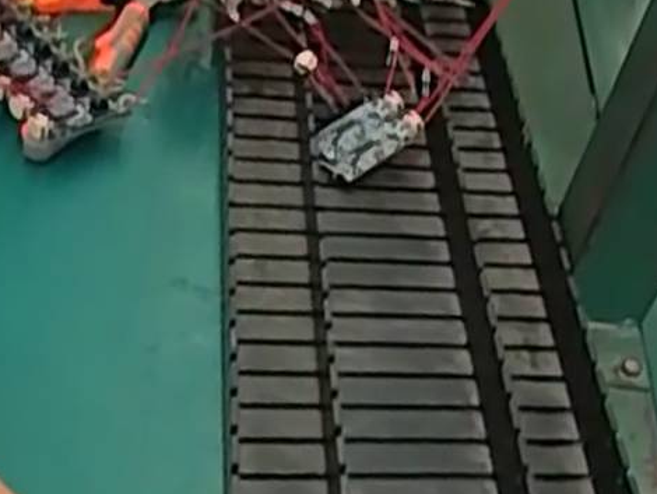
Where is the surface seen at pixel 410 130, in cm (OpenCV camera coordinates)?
(3.7, -5.3, 50.5)

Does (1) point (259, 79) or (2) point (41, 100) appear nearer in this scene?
(2) point (41, 100)

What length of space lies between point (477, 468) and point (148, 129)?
23.0 centimetres

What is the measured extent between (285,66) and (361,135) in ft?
0.187

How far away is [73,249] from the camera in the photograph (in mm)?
474

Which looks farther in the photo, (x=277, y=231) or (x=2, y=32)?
(x=2, y=32)

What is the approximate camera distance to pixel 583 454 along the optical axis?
40.7 centimetres

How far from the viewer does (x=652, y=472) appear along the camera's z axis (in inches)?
16.22

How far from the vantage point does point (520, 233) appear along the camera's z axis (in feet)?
1.610

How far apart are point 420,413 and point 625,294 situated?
99mm

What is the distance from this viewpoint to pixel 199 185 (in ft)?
1.622

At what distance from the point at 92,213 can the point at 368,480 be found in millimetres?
178

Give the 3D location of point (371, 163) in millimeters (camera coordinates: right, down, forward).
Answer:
(19, -38, 503)

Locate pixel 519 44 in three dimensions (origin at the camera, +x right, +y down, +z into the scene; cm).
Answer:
(12.3, -13.0, 71.5)

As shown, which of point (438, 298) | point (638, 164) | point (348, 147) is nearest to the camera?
point (638, 164)

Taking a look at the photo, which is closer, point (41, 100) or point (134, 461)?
point (134, 461)

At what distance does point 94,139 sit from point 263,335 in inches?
5.12

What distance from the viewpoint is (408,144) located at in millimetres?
509

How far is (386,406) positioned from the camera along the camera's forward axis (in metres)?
0.418

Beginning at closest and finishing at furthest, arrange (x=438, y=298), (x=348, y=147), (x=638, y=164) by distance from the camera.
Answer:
(x=638, y=164), (x=438, y=298), (x=348, y=147)

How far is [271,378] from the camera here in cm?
41.9

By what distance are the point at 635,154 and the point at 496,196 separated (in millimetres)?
127

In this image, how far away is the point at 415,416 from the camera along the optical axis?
415mm
